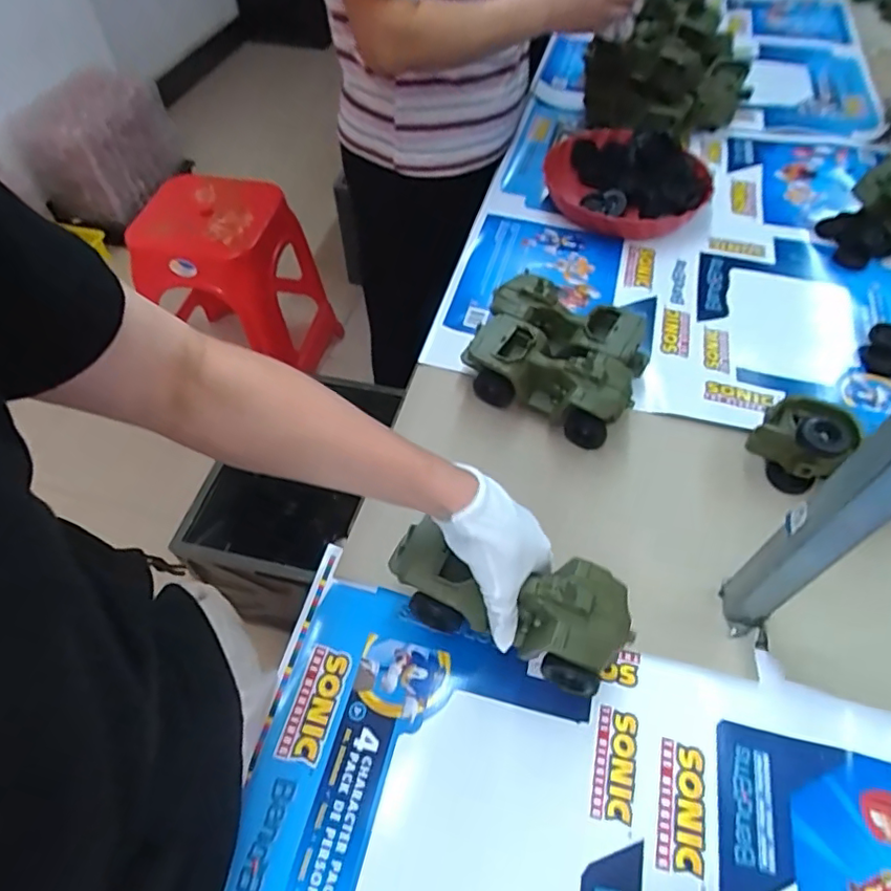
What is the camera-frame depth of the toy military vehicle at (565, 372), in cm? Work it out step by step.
Opposite edges: (476, 331), (631, 404)
Physical span across the view ≈ 19.5 cm
Span in the image = sqrt((631 - 476)^2 + (404 - 331)^2) = 171 px
Focal length ≈ 590 px
Distance = focal length * physical span / span in the image = 590 * 19.5 / 171 = 67.3 cm
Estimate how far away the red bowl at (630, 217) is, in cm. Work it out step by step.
Opposite edges: (549, 149), (705, 205)
Physical span across the view ≈ 25.2 cm
Span in the image = sqrt((705 - 549)^2 + (205 - 149)^2) = 166 px
Distance = focal length * physical span / span in the image = 590 * 25.2 / 166 = 89.6 cm
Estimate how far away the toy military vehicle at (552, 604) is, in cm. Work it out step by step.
Opposite edges: (398, 542), (625, 647)
Physical span across the view ≈ 19.5 cm
Span in the image = sqrt((625 - 398)^2 + (647 - 542)^2) = 250 px
Distance = focal length * physical span / span in the image = 590 * 19.5 / 250 = 46.0 cm
